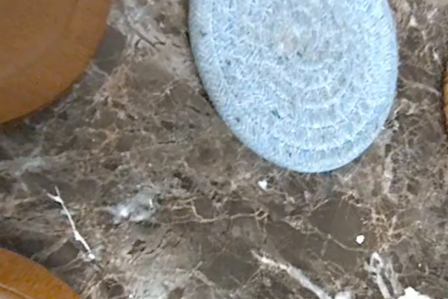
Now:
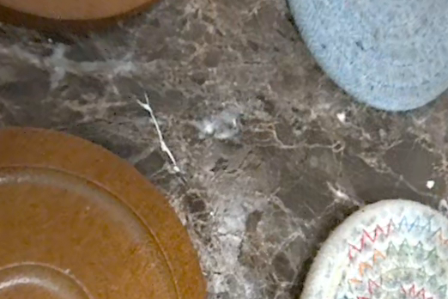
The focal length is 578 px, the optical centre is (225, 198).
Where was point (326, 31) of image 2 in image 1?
[240, 104]
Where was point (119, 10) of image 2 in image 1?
[19, 112]
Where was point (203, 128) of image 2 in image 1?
[118, 212]
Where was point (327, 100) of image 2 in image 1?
[247, 170]
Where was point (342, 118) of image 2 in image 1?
[264, 185]
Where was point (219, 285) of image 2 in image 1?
out of view
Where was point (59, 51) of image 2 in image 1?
out of view
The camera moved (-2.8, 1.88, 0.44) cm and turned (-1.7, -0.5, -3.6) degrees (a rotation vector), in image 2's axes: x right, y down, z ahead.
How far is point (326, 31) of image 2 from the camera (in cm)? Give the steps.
Match in image 1: (240, 104)
Lens distortion: small, but non-square pixels can throw off triangulation
Estimated depth ≈ 21.7 cm
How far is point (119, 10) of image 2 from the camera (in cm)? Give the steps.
Match in image 1: (19, 112)
Lens distortion: small, but non-square pixels can throw off triangulation
Estimated depth ≈ 17.2 cm
